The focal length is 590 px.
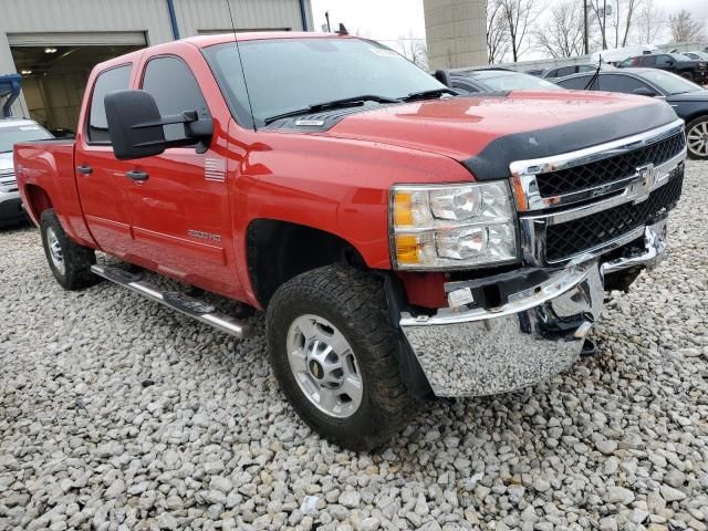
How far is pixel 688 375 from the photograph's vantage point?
3.01 metres

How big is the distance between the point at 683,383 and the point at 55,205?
471cm

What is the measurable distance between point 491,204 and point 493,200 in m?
0.01

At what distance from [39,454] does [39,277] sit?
3736mm

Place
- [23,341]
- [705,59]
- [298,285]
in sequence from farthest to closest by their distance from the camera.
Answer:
1. [705,59]
2. [23,341]
3. [298,285]

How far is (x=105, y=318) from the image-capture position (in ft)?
15.0

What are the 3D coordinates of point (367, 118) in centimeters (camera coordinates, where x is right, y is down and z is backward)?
(6, -62, -250)

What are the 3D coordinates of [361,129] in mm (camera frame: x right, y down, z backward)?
(30, -558, -2420)

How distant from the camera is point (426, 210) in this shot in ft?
6.63

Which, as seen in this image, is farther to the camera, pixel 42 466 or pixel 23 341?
pixel 23 341

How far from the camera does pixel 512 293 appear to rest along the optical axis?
2072mm

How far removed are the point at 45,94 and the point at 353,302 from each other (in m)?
30.2

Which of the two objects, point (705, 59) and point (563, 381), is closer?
point (563, 381)

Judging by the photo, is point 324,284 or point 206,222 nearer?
point 324,284

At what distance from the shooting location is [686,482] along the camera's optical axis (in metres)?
2.27

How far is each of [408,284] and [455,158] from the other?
504 millimetres

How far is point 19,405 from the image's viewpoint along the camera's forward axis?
3322 millimetres

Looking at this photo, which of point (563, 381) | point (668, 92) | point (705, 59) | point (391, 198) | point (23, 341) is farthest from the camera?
point (705, 59)

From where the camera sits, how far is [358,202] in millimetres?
2162

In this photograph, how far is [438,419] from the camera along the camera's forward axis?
2807 mm

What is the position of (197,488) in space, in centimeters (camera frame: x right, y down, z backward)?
(-67, 95, -250)

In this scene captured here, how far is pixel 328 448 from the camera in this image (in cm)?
266

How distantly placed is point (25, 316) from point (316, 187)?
365 cm
